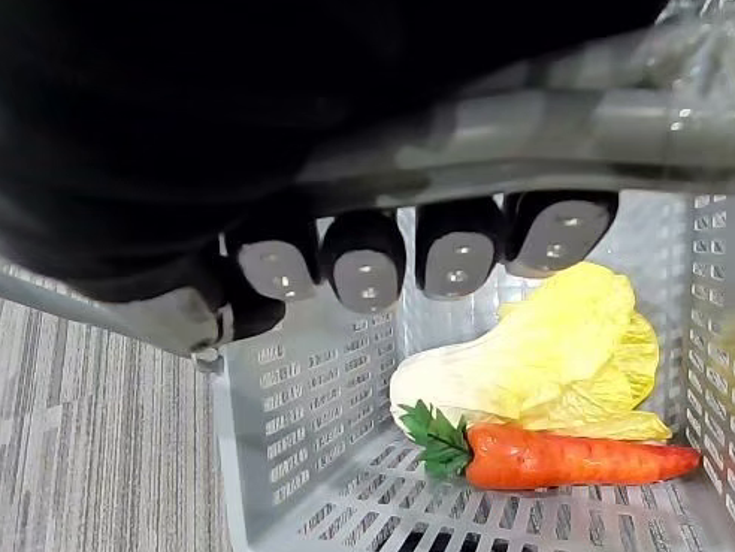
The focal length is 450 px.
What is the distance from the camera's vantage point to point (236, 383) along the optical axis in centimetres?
22.4

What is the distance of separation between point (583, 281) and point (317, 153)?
11.02 inches

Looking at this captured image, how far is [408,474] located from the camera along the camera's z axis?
11.15 inches

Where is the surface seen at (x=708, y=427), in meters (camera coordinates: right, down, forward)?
(0.189, 0.084, 0.248)

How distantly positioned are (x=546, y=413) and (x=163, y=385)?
2.296 ft

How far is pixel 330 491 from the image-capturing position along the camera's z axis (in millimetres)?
276

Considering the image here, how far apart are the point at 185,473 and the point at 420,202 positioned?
2.490 feet

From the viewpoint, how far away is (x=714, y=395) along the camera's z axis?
237 millimetres

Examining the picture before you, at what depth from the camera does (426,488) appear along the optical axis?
0.883ft

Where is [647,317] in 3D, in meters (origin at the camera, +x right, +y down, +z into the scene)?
(0.185, 0.028, 0.302)

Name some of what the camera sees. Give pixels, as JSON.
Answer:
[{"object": "basket", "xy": [324, 392]}]

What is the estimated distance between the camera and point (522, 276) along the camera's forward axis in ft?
0.308

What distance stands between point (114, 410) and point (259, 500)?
68.4 centimetres

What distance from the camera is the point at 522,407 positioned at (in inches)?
11.77

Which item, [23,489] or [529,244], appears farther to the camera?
[23,489]

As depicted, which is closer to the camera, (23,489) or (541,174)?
(541,174)

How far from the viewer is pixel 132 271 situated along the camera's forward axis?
0.072 m

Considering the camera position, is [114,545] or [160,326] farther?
[114,545]
